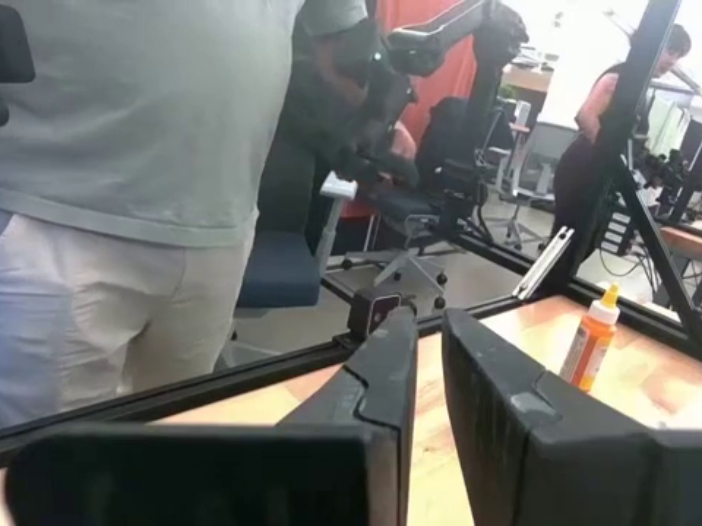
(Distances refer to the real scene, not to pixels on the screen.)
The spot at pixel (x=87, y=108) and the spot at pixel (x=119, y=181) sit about 3 in from each other.
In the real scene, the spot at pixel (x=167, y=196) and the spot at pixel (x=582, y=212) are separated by 26 in, point to point.
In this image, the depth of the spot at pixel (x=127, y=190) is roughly 18 in.
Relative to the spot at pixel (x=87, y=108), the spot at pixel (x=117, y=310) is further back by 3 in.
